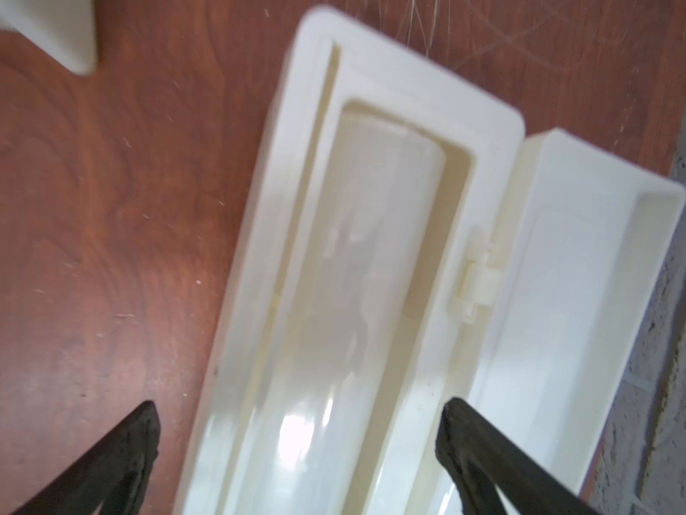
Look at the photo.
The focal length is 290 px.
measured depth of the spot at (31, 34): 8.8 centimeters.
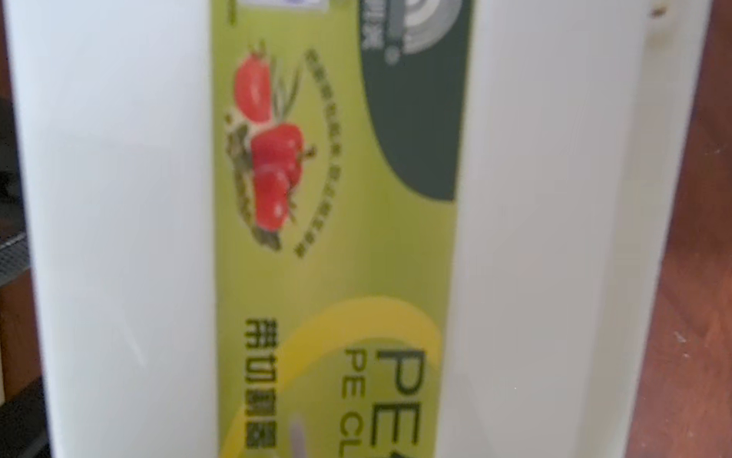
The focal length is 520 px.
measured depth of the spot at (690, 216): 14.9 centimeters.
